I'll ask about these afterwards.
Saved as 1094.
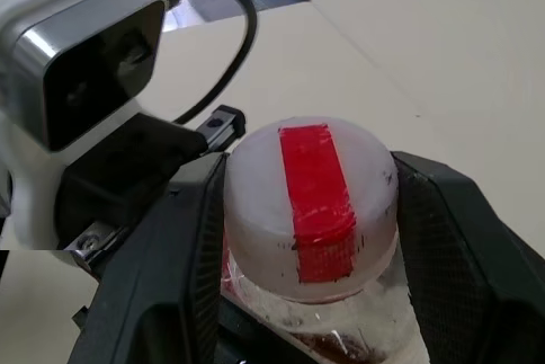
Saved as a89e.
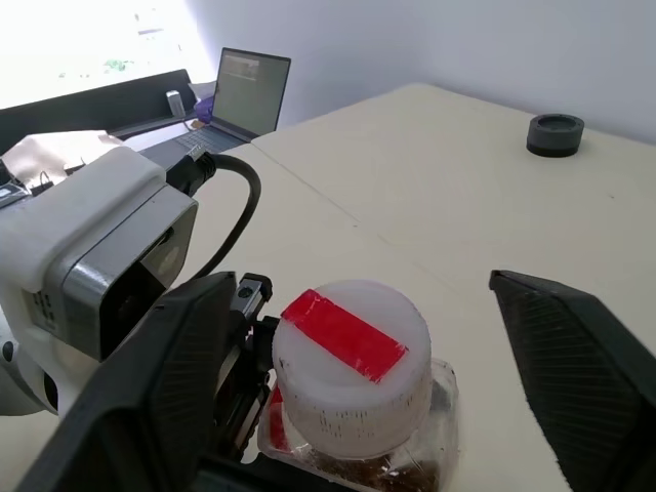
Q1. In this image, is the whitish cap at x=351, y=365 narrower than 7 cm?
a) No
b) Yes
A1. b) Yes

